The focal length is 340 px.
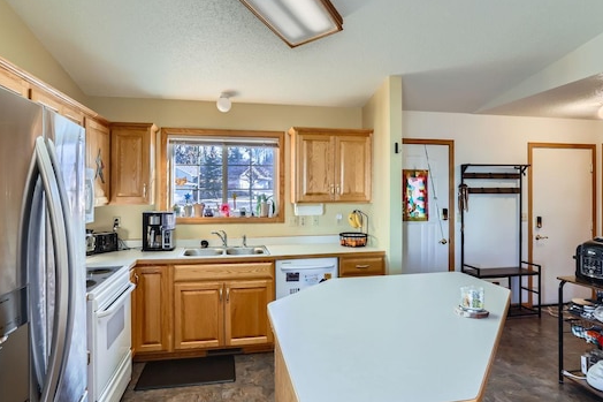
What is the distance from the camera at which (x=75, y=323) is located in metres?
1.14

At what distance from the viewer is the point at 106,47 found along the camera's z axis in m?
2.53

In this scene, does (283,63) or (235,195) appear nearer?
(283,63)

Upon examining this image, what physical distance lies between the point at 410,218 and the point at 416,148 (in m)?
0.84

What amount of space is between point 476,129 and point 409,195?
3.96ft

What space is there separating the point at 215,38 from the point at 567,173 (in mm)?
4511

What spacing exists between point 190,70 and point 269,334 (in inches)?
97.6

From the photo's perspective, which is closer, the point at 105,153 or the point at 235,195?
the point at 105,153

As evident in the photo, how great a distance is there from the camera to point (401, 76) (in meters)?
3.17

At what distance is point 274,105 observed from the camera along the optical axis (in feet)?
12.2

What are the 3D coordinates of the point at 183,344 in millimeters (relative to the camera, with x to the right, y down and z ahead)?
(-1038, 1256, 2971)

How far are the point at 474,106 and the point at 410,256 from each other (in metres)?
1.90

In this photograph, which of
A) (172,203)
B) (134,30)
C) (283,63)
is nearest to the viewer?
(134,30)

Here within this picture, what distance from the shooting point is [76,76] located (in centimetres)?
295

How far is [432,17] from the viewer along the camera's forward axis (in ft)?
7.85

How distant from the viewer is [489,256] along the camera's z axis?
4233 mm

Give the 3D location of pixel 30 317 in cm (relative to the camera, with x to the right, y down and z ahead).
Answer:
(-79, 34, 97)

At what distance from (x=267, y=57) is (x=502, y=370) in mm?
3263

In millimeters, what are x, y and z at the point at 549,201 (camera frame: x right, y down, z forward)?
(3092, -8, 4308)

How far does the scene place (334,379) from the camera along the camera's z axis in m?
1.09

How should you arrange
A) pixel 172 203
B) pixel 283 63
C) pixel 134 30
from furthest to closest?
pixel 172 203
pixel 283 63
pixel 134 30

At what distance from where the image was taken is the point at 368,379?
1.09 meters
